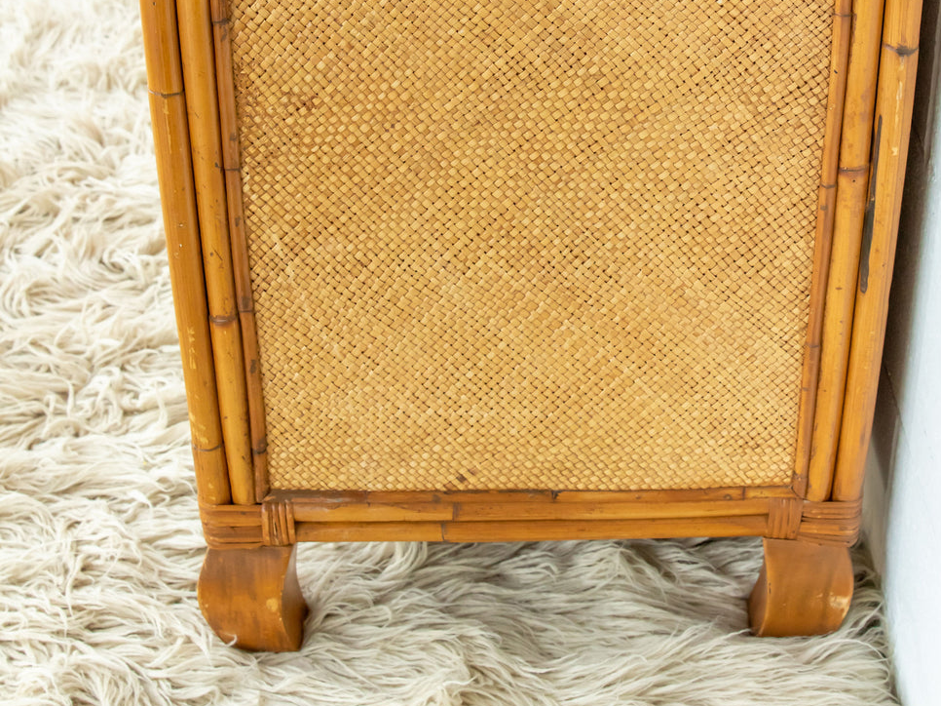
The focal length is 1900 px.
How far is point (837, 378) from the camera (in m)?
1.41
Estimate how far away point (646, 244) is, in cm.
138.7
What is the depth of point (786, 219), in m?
1.37
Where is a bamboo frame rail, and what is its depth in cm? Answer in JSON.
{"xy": [210, 160], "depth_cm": 134.5}
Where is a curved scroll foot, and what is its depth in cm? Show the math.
Location: (253, 597)
Edge pixels: (206, 554), (300, 643)
Apparent span = √((300 − 206)² + (643 − 554)²) = 129 px
Actual span ≈ 10.1 cm
Distance = focal length × actual span / apparent span = 1900 × 10.1 / 129 = 148.8 cm
